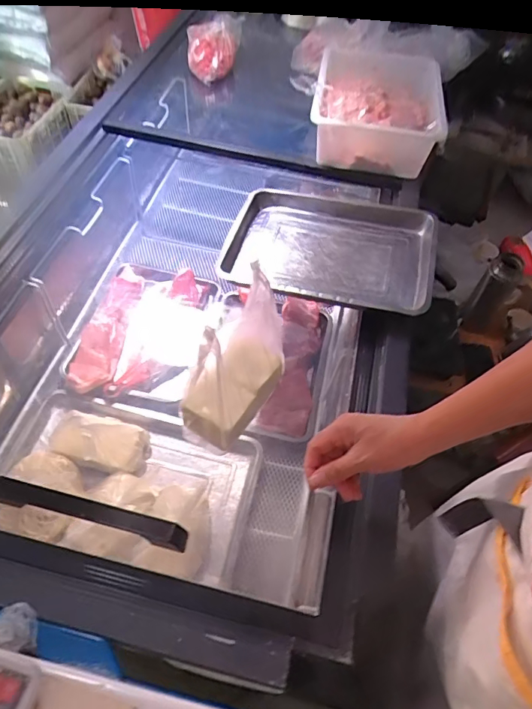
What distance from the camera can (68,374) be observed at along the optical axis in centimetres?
106.6

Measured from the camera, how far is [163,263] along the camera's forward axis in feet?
4.543

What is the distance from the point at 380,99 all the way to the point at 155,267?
730mm

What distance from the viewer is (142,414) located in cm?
104.9

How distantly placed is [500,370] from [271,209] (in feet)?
2.202

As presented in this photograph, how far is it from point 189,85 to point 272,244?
0.797m

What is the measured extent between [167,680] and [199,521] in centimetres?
38.2

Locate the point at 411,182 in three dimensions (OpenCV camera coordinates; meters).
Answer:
(0.348, -0.411, 1.139)

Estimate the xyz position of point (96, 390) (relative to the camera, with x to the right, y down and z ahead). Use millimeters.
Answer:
(-377, 79, 1059)

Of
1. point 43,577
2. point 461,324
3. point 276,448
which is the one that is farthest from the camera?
point 461,324

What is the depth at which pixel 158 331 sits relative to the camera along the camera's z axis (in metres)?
1.392

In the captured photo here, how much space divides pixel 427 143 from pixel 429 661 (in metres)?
1.006

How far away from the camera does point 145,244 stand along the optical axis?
1350 mm

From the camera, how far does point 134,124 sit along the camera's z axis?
4.292ft

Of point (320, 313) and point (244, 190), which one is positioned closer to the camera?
point (320, 313)

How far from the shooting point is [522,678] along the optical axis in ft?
1.326

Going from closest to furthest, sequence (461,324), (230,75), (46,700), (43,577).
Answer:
(46,700), (43,577), (461,324), (230,75)

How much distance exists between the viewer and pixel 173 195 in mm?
1654

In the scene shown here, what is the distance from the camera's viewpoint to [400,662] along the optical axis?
0.634 metres

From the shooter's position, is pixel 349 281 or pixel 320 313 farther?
pixel 320 313

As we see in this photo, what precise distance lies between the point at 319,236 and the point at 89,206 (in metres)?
0.563

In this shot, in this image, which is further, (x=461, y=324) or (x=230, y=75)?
(x=230, y=75)

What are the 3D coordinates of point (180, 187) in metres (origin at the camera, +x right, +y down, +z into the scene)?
(-0.299, -0.585, 1.665)
